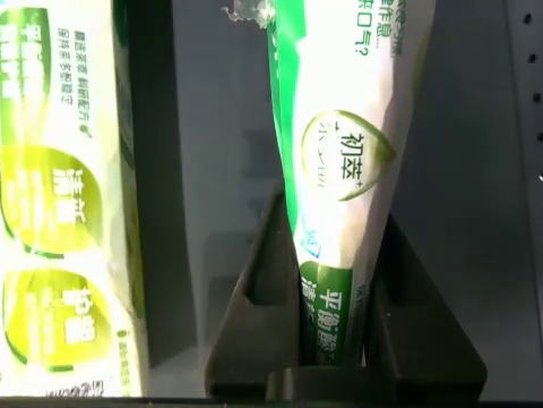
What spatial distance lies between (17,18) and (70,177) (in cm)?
5.0

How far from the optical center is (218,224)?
185mm

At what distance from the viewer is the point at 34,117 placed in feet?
0.381

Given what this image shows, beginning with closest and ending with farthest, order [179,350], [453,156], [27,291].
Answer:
[27,291] < [179,350] < [453,156]

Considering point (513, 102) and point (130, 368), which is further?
point (513, 102)

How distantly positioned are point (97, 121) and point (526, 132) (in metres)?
0.246

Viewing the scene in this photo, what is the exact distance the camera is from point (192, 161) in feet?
0.603

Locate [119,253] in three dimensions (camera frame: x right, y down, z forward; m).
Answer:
(-0.051, 0.017, 0.130)

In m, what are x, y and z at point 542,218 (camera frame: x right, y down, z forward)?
(0.174, 0.009, 0.225)

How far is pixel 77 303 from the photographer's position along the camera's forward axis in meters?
0.118

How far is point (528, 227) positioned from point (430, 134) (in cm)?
9.3

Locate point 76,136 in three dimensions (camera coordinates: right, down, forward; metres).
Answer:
(-0.061, -0.021, 0.121)

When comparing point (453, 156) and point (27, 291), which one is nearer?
point (27, 291)

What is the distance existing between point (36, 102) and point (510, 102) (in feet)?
0.857

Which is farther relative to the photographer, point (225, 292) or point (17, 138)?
point (225, 292)

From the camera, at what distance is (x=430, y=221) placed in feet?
0.734

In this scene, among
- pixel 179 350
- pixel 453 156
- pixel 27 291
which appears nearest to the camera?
pixel 27 291

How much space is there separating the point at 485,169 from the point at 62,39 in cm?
23.5

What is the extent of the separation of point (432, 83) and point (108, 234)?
20.4 centimetres

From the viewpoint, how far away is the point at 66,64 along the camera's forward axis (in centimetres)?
12.2

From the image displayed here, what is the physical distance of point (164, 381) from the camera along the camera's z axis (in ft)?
0.578

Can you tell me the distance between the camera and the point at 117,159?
0.131 meters

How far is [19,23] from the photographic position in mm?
117
